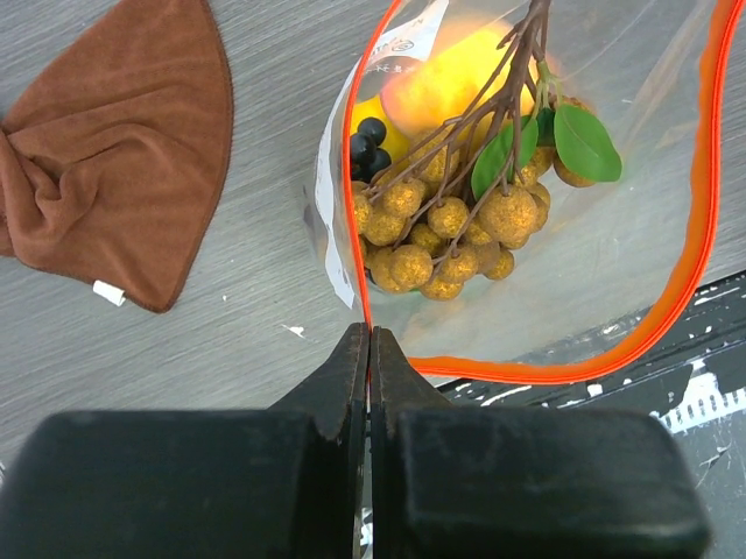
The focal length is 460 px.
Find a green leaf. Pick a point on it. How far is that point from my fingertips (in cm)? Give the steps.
Where the fingertips would meet: pixel (366, 333), depth ~ 14.9 cm
Green leaf: pixel (586, 150), depth ~ 20.5 cm
Forward = object depth - fingertip depth = 20.5 - 14.9 = 5.6 cm
Right of the fingertips ~ 9.9 cm
Down from the fingertips ~ -7.6 cm
Distance = sqrt(forward**2 + right**2 + down**2) = sqrt(5.6**2 + 9.9**2 + (-7.6)**2) = 13.7 cm
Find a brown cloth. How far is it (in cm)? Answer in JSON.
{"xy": [114, 142], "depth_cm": 36.0}
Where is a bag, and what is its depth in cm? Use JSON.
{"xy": [602, 280], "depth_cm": 40.4}
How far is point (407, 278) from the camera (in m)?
0.223
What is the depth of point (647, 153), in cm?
38.2
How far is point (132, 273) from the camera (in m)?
0.391
